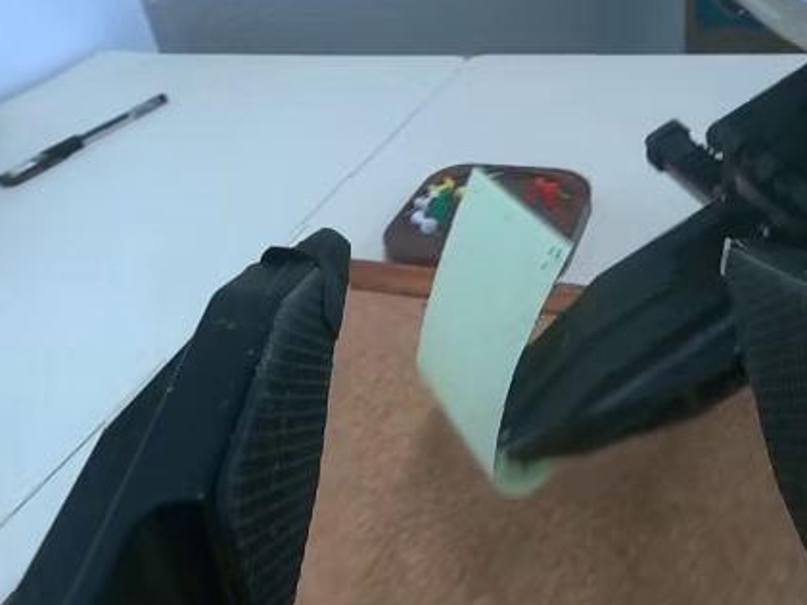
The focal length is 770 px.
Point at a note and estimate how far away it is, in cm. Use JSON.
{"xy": [485, 311], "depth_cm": 15.7}
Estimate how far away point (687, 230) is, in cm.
15.9
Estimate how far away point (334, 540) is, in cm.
21.1
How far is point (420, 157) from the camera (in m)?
0.457
